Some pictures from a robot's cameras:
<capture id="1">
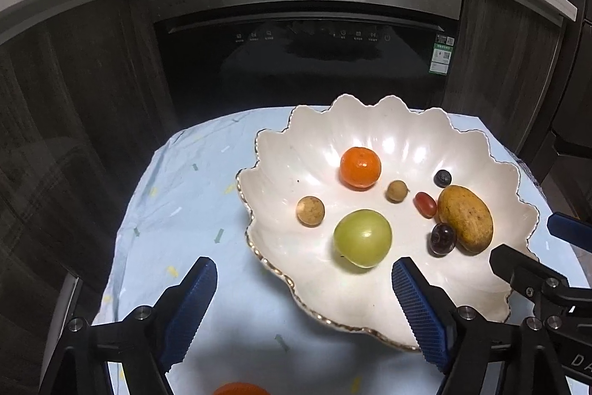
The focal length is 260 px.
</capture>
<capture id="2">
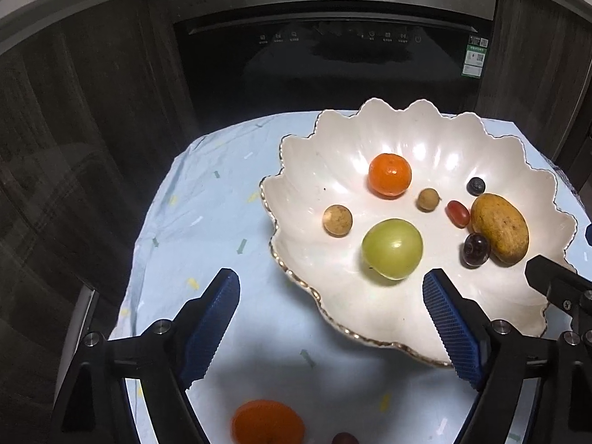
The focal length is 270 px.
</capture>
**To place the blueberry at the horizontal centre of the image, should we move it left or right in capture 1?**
Left

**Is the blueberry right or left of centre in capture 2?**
Right

